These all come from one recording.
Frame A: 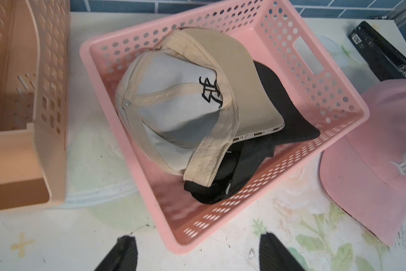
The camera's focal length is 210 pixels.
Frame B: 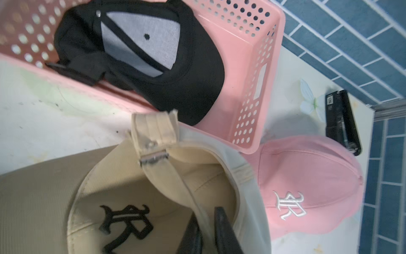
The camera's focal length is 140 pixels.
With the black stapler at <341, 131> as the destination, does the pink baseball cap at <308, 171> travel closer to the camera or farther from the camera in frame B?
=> farther
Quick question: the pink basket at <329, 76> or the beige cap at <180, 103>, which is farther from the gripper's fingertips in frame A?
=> the pink basket
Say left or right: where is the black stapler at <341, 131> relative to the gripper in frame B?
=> right
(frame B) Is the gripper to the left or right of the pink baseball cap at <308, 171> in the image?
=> left
